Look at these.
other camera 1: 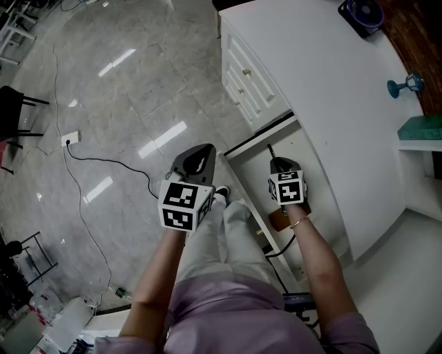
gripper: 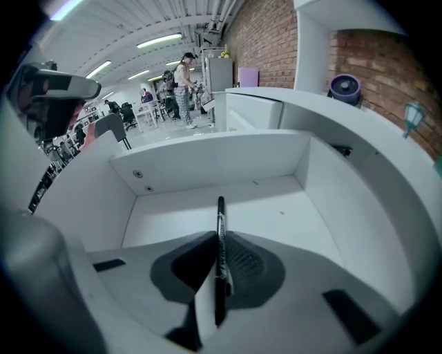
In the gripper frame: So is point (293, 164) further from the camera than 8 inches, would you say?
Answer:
nope
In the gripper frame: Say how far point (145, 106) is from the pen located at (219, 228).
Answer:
around 141.8 inches
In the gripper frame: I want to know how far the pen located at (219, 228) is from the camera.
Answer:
around 4.9 inches
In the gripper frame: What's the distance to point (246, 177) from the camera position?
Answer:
around 6.2 inches
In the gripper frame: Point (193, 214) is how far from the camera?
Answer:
around 5.1 inches
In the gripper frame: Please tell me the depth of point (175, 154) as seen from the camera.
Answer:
around 4.4 inches
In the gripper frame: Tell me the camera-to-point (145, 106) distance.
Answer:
around 85.4 inches
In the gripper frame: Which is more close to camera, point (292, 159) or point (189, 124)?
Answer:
point (292, 159)
